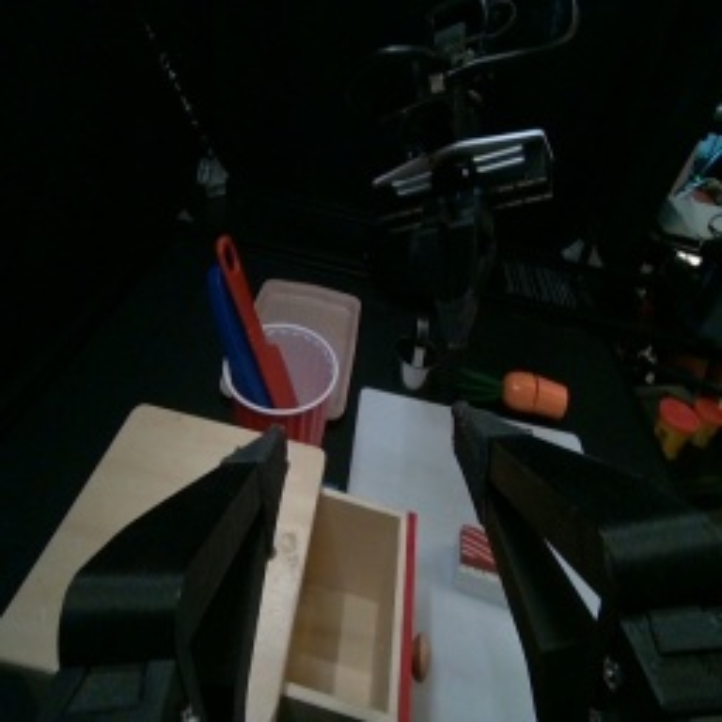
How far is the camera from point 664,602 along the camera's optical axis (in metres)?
0.07

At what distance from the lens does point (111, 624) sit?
6.9cm

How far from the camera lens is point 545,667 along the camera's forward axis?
0.10 m

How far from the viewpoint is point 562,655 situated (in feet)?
0.33

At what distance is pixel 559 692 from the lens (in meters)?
0.10

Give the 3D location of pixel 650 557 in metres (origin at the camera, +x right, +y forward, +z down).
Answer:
(0.047, 0.072, 0.024)

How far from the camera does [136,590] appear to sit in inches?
2.77

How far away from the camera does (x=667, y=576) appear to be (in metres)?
0.07

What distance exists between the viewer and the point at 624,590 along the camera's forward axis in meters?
0.07

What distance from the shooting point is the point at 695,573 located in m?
0.07
